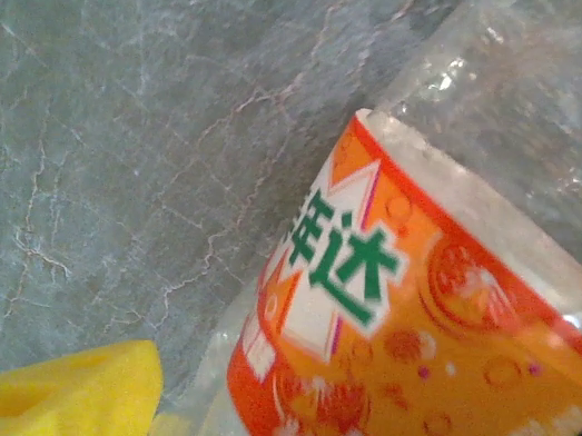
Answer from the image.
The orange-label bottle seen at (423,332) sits 0.03 metres from the gripper's fingertips.
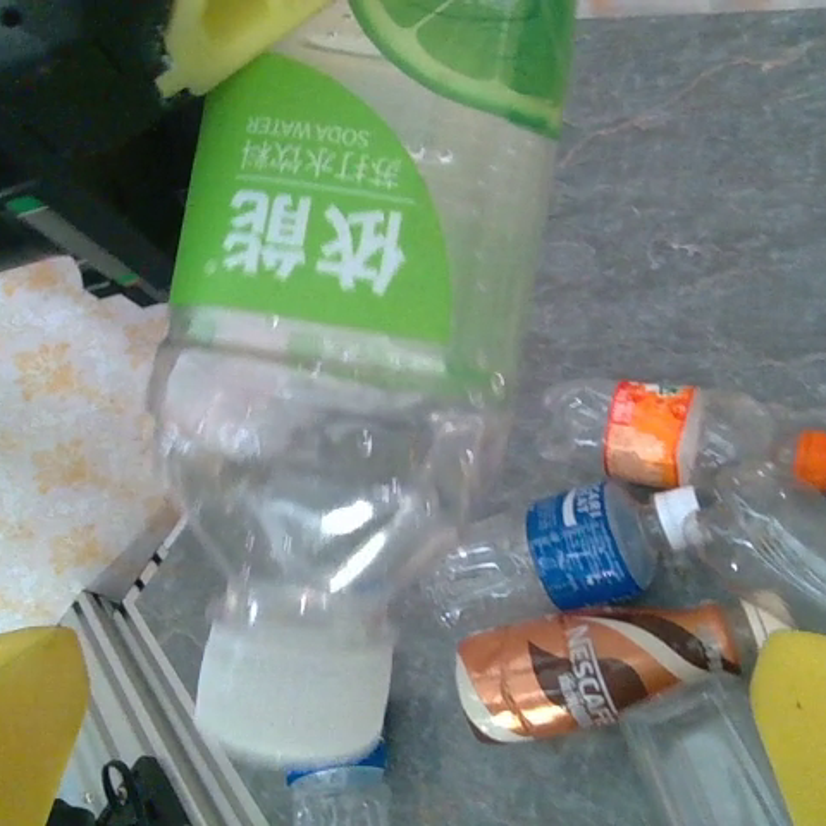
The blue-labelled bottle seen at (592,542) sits 0.27 metres from the gripper's fingertips.
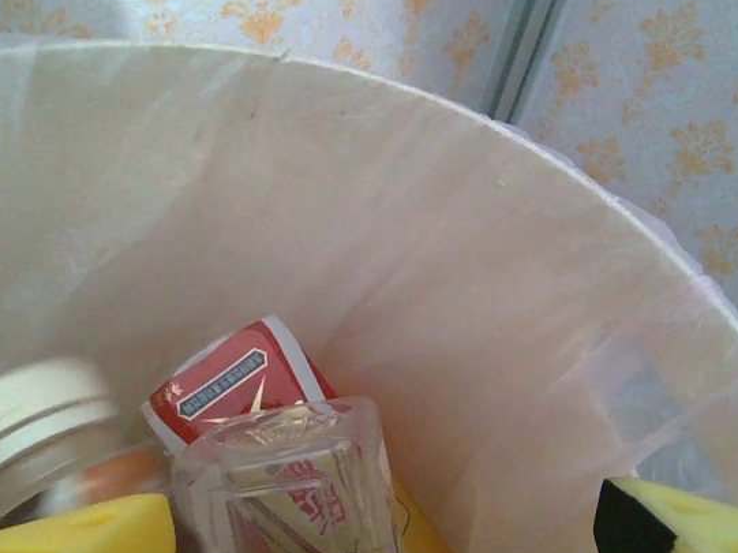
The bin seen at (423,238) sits 0.12 metres from the gripper's fingertips.
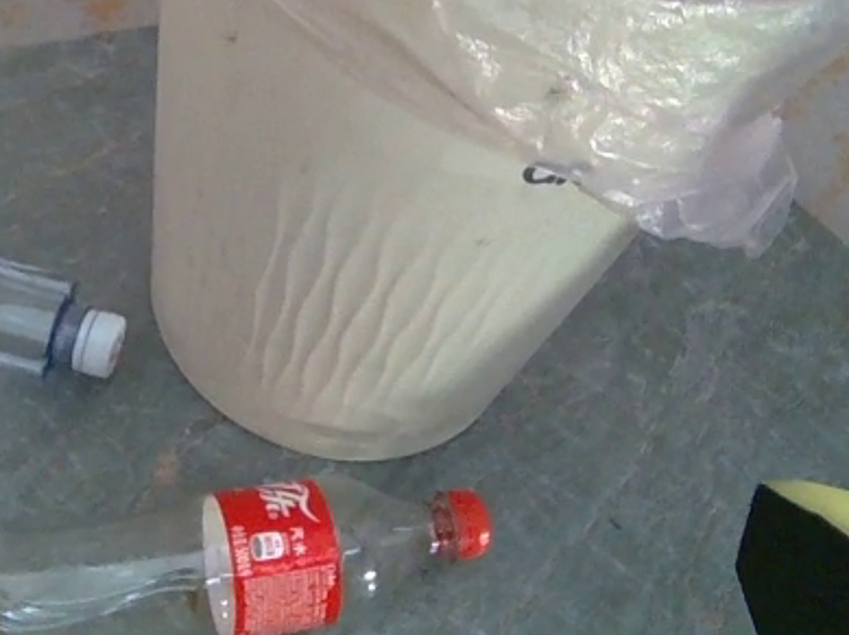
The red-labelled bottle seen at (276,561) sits 0.27 metres from the gripper's fingertips.
